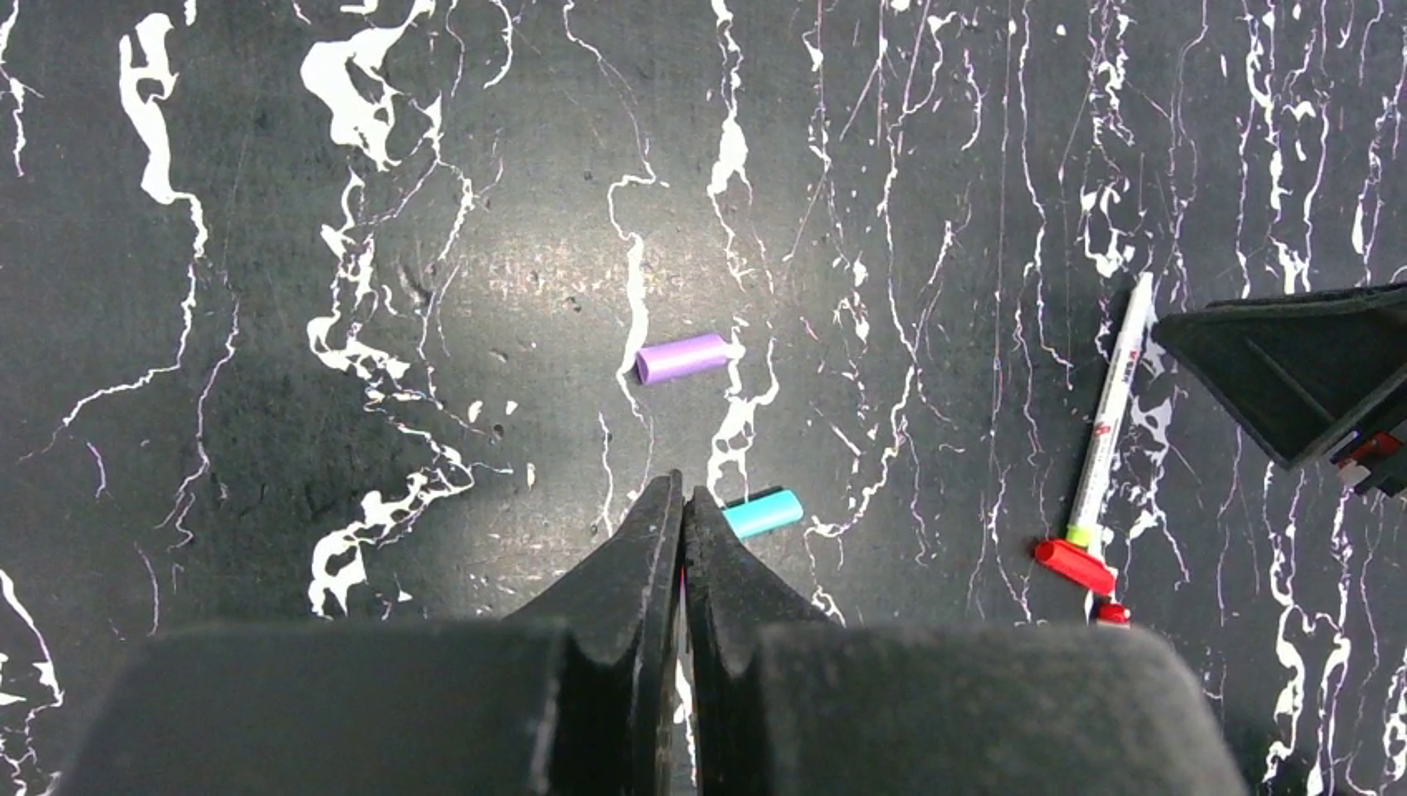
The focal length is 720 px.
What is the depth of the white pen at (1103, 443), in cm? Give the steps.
Physical size ≈ 12.1 cm
Opposite edges: (1083, 548), (1133, 289)
Size in pixels = √((1133 - 1083)² + (548 - 289)²) = 264 px
Depth = focal length × physical size / size in pixels = 720 × 12.1 / 264 = 33.0 cm
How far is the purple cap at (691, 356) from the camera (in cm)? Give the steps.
Physical size ≈ 3.4 cm
Opposite edges: (638, 367), (729, 349)
Size in pixels = √((729 - 638)² + (367 - 349)²) = 93 px
Depth = focal length × physical size / size in pixels = 720 × 3.4 / 93 = 26.3 cm
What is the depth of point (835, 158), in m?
0.274
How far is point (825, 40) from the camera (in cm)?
26.8
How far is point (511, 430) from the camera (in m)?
0.241
